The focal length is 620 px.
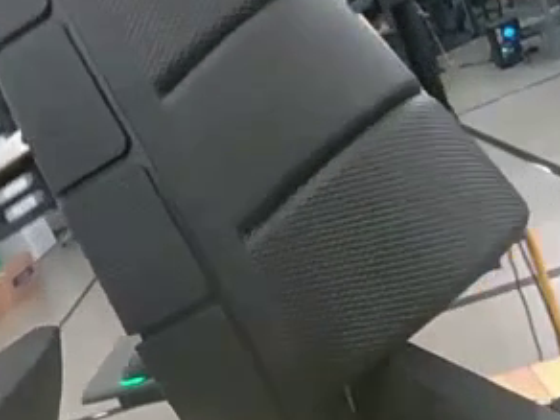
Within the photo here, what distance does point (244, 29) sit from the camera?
9.4cm

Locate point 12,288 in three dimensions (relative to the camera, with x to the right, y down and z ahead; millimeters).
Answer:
(-2601, 764, 5666)

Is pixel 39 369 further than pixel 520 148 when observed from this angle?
No

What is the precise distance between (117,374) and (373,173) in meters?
1.13

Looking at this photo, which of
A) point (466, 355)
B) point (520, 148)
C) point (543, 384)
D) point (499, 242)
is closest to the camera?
point (499, 242)

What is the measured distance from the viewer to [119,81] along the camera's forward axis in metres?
0.09

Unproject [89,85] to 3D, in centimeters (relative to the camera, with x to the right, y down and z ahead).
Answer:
(-2.9, -1.9, 9.1)

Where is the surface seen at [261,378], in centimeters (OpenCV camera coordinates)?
(-0.3, 2.4, 8.9)

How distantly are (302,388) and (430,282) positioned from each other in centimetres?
2.3

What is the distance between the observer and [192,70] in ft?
0.30

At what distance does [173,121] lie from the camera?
3.56 inches

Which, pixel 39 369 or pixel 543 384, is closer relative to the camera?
pixel 39 369

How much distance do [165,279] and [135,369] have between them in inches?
42.71

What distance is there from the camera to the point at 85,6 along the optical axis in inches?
3.61

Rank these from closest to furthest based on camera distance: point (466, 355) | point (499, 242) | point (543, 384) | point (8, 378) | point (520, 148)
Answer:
point (8, 378), point (499, 242), point (543, 384), point (466, 355), point (520, 148)

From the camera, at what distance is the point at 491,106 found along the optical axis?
5.78m

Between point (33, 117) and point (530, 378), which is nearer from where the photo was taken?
point (33, 117)

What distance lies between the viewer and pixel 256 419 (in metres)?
0.09

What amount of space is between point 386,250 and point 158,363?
3.7 centimetres

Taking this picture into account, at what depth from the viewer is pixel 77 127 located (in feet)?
0.30

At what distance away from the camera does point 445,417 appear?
0.08 metres

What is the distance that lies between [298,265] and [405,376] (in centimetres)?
2.2

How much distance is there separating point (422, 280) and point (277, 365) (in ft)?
0.08
